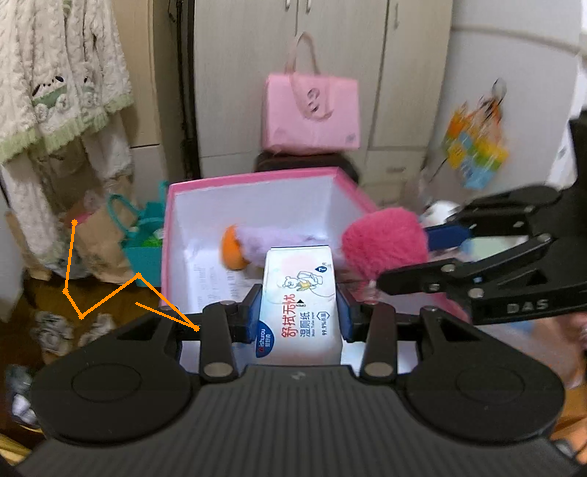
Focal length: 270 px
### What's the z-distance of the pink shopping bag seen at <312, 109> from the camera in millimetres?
The pink shopping bag seen at <312, 109> sits about 849 millimetres away.

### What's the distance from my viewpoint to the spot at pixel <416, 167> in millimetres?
1265 millimetres from the camera.

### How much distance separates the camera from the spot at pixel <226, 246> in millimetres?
Estimated at 320 millimetres.

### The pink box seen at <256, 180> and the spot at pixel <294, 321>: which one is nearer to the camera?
The spot at pixel <294, 321> is closer to the camera.

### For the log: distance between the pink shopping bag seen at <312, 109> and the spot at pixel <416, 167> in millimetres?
Roughly 699 millimetres in a straight line.

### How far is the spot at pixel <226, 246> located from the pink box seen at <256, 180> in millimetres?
87 millimetres

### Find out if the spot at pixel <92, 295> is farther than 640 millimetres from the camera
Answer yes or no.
yes

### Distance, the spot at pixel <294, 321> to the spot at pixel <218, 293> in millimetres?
It comes to 199 millimetres.

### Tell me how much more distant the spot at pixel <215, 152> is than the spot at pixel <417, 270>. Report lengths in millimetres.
Something like 823 millimetres.

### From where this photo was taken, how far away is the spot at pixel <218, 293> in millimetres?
305 millimetres.

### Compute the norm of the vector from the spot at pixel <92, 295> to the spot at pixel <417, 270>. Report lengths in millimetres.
1340 millimetres

